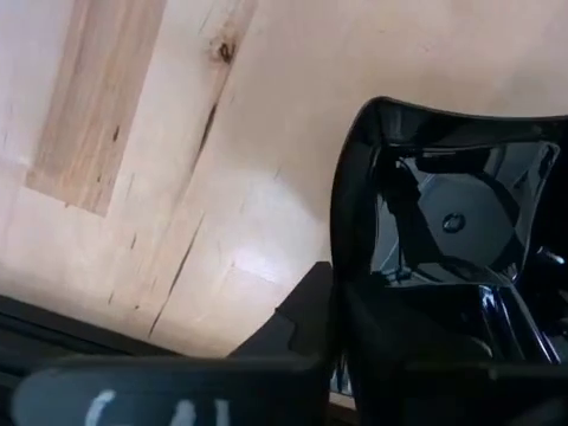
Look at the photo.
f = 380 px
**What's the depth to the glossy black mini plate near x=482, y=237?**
Roughly 12.7 cm.

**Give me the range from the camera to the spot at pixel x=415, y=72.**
Estimated at 11.6 cm.

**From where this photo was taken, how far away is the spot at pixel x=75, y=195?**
The spot at pixel x=75, y=195 sits about 14.3 cm away.

